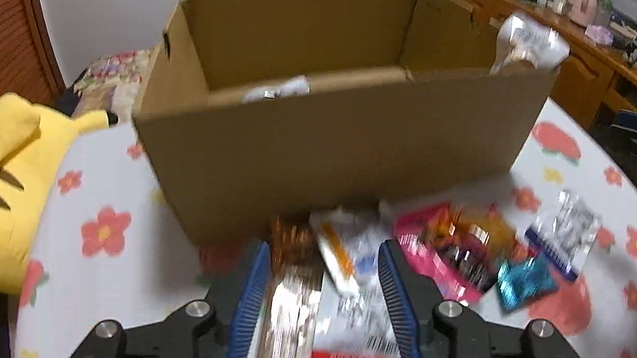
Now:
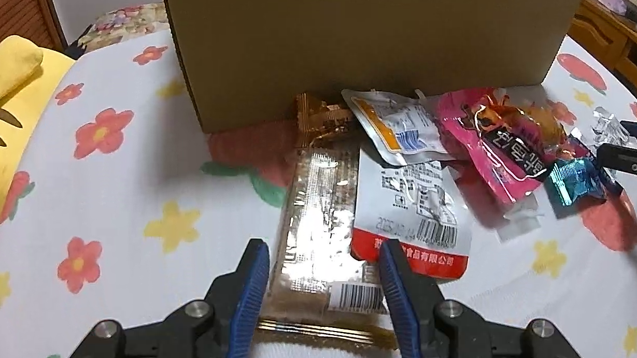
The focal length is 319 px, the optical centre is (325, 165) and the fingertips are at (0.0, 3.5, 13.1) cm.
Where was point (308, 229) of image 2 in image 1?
[279, 343]
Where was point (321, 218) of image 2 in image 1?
[289, 334]
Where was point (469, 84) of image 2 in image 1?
[433, 187]
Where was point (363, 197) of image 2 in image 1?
[321, 322]
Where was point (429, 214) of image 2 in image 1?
[376, 332]
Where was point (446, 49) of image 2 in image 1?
[407, 167]
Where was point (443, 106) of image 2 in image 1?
[401, 224]
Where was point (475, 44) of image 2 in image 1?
[436, 158]
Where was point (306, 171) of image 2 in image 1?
[278, 292]
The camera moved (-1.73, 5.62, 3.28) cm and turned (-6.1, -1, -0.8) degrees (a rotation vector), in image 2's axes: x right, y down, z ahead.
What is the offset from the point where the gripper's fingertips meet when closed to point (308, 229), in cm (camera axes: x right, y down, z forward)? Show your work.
Same point in image 1: (279, 343)
Lens distortion: too large to triangulate
Estimated depth ≈ 13.3 cm
Right of the camera = (x − centre x) × depth / focal length = (308 − 325) × 13.3 / 319 = -0.7 cm
Down from the camera = (y − centre y) × depth / focal length = (229 − 165) × 13.3 / 319 = 2.7 cm
From the fingertips = (right, down, depth) − fingertips = (-0.7, 2.7, 13.3) − (0.0, 3.5, 13.1) = (-0.7, -0.8, 0.2) cm
Between the fingers? yes
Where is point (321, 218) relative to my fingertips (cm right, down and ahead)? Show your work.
Same point in image 1: (289, 334)
Lens distortion: too large to triangulate
Estimated depth ≈ 13.6 cm
Right of the camera = (x − centre x) × depth / focal length = (321 − 325) × 13.6 / 319 = -0.2 cm
Down from the camera = (y − centre y) × depth / focal length = (218 − 165) × 13.6 / 319 = 2.3 cm
From the fingertips = (right, down, depth) − fingertips = (-0.2, 2.3, 13.6) − (0.0, 3.5, 13.1) = (-0.2, -1.2, 0.5) cm
Between the fingers? maybe
